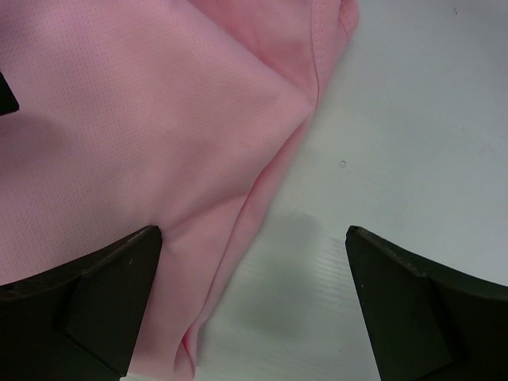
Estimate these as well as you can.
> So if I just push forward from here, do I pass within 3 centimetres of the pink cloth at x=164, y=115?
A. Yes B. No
B. No
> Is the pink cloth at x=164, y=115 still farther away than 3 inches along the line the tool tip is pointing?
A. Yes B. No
B. No
